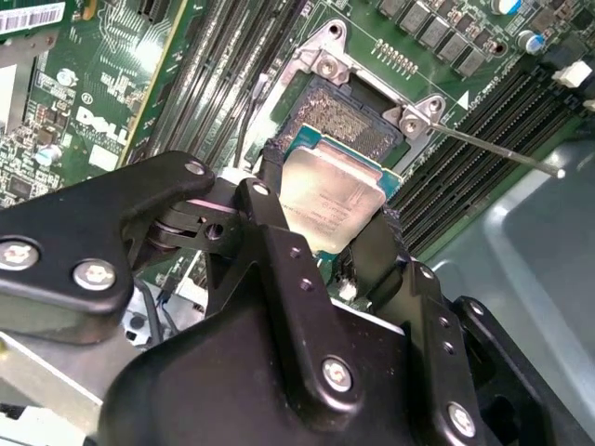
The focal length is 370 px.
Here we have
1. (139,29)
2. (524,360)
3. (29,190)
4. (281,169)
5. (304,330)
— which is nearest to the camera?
(304,330)

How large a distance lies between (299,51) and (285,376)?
0.433 feet

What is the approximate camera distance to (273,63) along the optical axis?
16.0 cm

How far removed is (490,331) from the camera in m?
0.104

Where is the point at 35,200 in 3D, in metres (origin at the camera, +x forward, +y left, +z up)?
(0.067, 0.048, 0.004)

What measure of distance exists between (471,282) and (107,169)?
19.9 centimetres

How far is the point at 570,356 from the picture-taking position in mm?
130

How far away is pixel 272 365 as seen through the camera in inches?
2.56

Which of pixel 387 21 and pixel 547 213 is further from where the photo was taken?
pixel 547 213

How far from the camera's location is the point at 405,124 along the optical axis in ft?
0.545

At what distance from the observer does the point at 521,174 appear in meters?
0.185

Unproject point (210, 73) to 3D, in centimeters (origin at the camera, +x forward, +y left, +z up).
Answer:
(16.3, 3.8, 6.5)

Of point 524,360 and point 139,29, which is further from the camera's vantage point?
point 139,29

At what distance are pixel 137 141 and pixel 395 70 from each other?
0.117 m

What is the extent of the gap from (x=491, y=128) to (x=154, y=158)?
0.148 metres

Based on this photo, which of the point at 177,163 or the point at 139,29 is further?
the point at 139,29

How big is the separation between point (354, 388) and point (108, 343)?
0.043 metres

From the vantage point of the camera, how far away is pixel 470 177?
0.184 m

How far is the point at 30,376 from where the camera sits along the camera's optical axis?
58mm

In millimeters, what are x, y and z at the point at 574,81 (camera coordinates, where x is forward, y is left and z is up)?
(141, -108, 54)

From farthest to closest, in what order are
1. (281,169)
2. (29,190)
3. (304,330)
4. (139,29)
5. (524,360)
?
(29,190)
(139,29)
(281,169)
(524,360)
(304,330)

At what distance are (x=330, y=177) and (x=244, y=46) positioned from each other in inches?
2.73

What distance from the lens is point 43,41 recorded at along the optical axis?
5.22 inches
